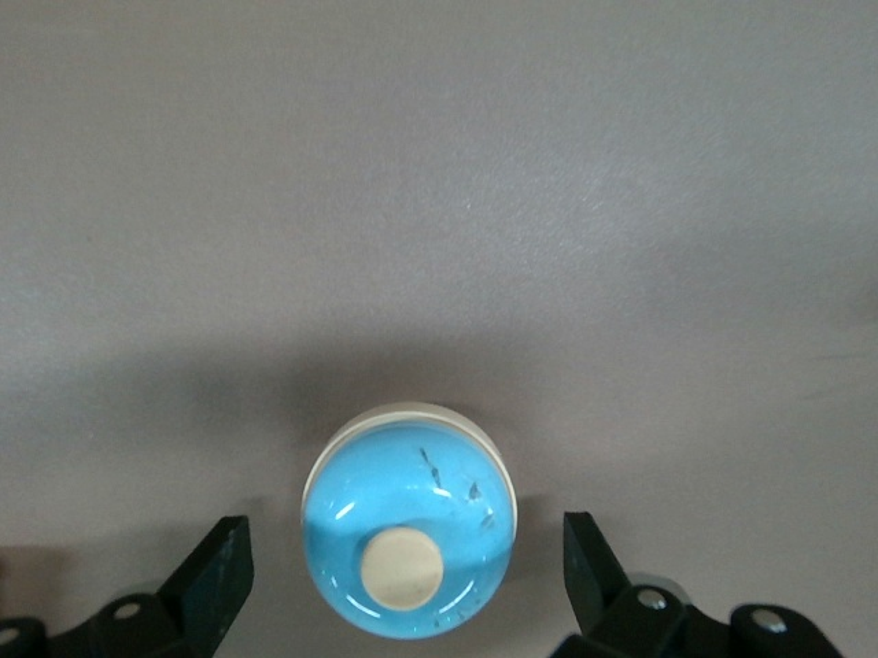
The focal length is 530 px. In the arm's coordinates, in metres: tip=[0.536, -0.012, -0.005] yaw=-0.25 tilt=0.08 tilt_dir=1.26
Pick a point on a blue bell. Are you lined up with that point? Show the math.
Blue bell: at (410, 521)
Where the gripper would land: (407, 524)
Offset right in the image ≈ 0.003 m
Offset up in the image ≈ 0.014 m
Image right, in the arm's axes = (cos(yaw), sin(yaw)) = (cos(-0.25), sin(-0.25)) = (0.969, -0.247)
Image up, in the arm's axes = (-sin(yaw), cos(yaw)) = (0.247, 0.969)
Move = offset right · image right + offset up · image up = 0.003 · (0.969, -0.247) + 0.014 · (0.247, 0.969) = (0.006, 0.013) m
Target = tip + move = (0.536, -0.012) + (0.006, 0.013) = (0.542, 0.001) m
Length of the move = √(0.006² + 0.013²) = 0.014 m
Lined up (within 0.02 m)? 0.014 < 0.02, so yes
